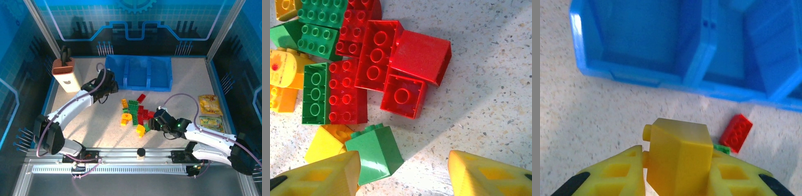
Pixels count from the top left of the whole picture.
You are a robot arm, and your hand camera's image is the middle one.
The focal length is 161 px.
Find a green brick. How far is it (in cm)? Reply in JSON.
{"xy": [374, 153], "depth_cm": 12.8}
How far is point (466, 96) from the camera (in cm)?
13.7
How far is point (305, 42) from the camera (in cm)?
17.4
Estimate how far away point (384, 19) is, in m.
0.168
